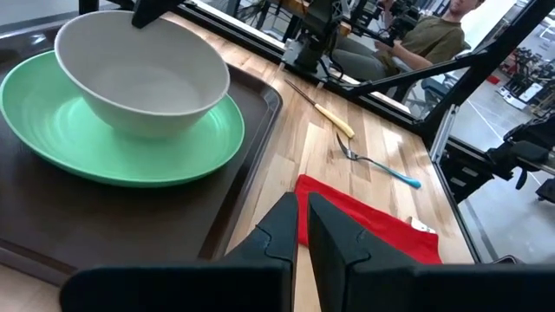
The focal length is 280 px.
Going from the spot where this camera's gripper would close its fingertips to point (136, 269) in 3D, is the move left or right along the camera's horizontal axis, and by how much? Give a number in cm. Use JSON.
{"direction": "left", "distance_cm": 2.8}

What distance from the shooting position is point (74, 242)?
23.3cm

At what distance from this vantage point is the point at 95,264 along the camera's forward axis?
22.7 centimetres

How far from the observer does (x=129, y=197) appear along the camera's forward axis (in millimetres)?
282

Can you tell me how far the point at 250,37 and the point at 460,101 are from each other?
1.825 ft

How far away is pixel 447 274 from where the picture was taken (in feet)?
0.12

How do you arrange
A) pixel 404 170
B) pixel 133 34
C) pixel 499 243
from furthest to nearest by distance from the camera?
pixel 499 243
pixel 404 170
pixel 133 34

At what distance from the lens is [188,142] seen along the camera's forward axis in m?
0.36

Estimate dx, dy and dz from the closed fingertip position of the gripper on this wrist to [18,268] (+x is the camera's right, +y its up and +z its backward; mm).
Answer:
(-187, -55, -80)

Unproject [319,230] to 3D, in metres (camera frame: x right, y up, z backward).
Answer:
(0.013, -0.023, -0.088)

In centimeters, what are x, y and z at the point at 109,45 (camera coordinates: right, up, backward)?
(-19.9, 13.3, -32.6)

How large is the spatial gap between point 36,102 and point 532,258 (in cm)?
312.4

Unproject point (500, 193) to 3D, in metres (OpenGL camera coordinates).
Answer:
(2.350, -0.373, -2.946)

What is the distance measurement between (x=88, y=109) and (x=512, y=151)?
91.4 centimetres

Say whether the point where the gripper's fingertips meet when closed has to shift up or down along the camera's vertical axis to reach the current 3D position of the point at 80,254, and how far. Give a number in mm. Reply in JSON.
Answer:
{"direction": "down", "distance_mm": 59}

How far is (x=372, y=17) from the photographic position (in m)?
2.29

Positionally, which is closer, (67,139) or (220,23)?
(67,139)

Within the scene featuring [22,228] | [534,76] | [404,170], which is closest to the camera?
[22,228]

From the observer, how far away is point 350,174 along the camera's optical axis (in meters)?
0.48

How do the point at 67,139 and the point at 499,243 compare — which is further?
the point at 499,243

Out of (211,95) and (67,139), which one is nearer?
(67,139)

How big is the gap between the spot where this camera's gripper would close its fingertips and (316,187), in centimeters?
30.2

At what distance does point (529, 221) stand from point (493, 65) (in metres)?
2.99

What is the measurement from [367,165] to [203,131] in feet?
1.01

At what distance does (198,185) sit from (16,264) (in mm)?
167

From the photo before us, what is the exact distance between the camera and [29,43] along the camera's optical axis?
1.211 ft

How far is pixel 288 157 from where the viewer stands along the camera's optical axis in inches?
17.57
